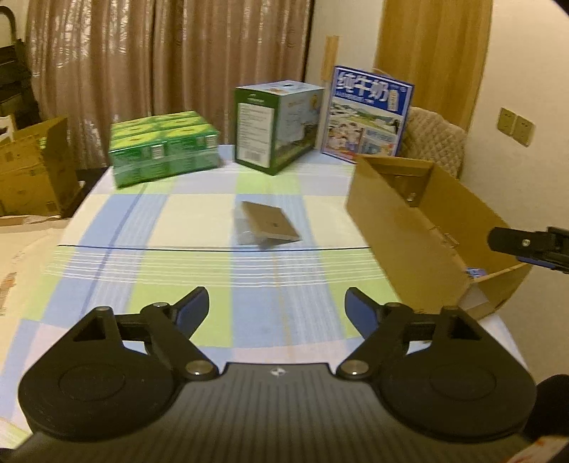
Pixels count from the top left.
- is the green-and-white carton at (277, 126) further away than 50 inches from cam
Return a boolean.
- false
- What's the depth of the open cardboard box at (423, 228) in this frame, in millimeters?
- about 311 millimeters
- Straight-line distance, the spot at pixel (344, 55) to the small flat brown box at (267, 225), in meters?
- about 0.826 meters
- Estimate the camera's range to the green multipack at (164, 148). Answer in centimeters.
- about 54.2 centimeters
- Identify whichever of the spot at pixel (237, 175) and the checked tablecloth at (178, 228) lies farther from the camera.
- the spot at pixel (237, 175)
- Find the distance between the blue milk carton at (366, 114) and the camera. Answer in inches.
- about 25.9 inches
